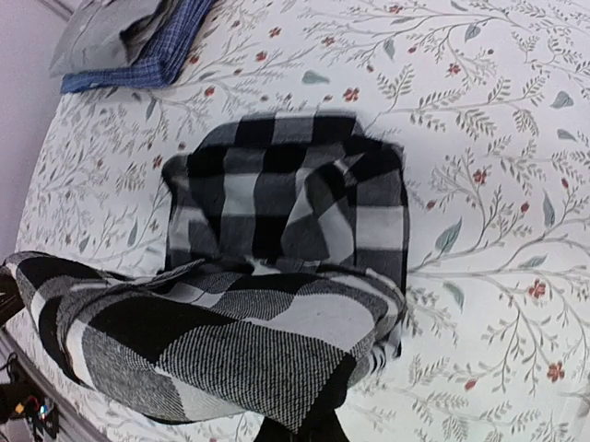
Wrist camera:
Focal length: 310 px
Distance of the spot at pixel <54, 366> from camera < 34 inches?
Yes
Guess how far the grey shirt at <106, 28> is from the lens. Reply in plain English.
Depth: 11.8 inches.
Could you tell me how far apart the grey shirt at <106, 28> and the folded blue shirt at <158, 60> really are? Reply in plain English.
Somewhere around 3.7 inches.
